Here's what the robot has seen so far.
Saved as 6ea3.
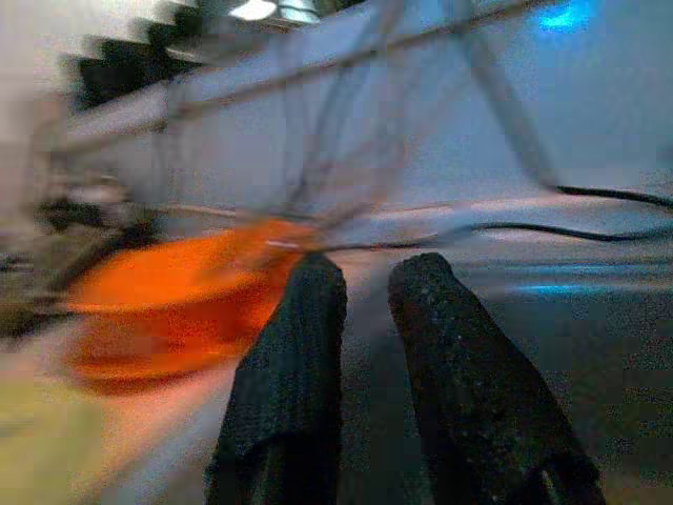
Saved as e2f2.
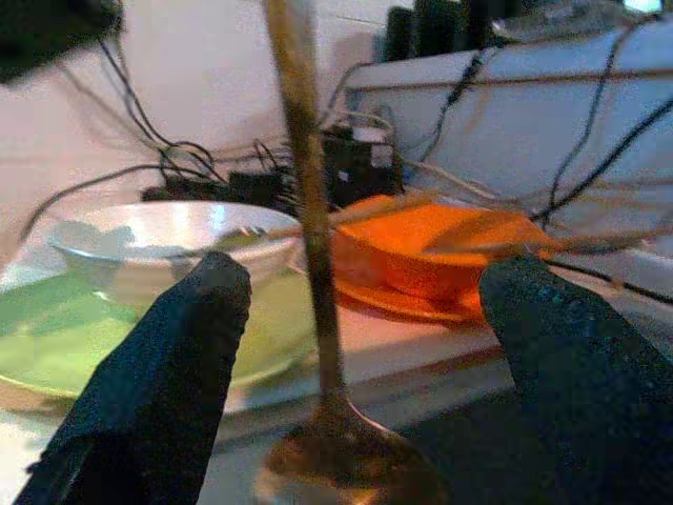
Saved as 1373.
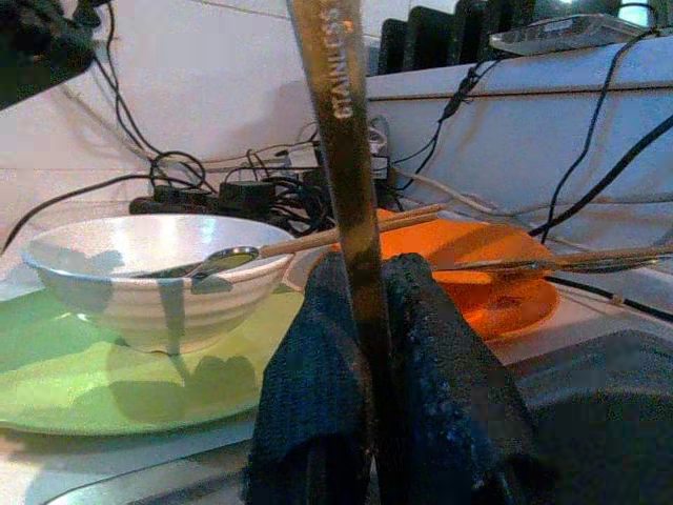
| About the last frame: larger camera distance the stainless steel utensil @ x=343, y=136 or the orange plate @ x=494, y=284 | orange plate |
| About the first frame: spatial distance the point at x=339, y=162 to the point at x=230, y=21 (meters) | 0.173 |
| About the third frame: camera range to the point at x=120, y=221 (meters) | 0.327 |
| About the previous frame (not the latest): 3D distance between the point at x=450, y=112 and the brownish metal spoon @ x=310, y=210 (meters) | 0.602 |
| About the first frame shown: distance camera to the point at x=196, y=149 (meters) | 0.577 |
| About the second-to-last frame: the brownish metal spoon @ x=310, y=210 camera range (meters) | 0.082 |
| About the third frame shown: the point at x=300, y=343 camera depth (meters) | 0.069 |
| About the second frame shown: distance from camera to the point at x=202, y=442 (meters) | 0.069 |
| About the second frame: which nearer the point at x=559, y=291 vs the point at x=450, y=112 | point at x=559, y=291 |
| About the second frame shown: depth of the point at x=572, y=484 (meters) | 0.064 |
